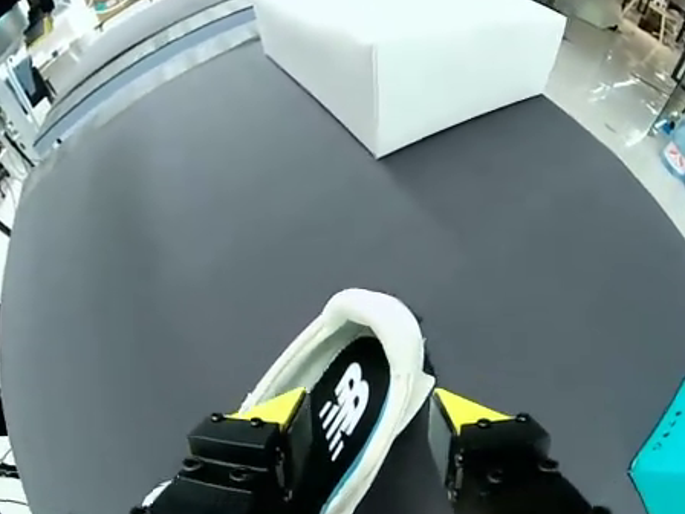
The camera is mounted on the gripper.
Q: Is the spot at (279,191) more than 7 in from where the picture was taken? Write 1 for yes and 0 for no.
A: 1
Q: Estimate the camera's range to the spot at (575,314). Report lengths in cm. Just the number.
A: 23.1
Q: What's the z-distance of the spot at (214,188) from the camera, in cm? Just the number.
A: 34.3
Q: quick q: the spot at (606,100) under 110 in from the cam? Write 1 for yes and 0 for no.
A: 1
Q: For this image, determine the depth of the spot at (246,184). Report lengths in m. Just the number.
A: 0.339
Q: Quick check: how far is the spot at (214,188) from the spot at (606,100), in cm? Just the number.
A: 264.5
